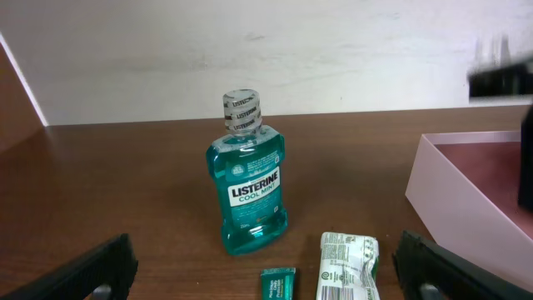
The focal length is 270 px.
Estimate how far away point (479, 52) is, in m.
0.549
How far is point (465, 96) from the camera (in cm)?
59.6
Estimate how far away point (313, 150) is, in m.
0.483
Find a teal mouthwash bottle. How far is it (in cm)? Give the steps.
Location: (245, 155)
Edge pixels: (211, 177), (280, 164)
Size in the image = √((280 - 211)² + (177 - 164)²) = 70 px
Physical size ≈ 6.6 cm
Depth = focal length × physical size / size in the image = 270 × 6.6 / 70 = 25.5 cm
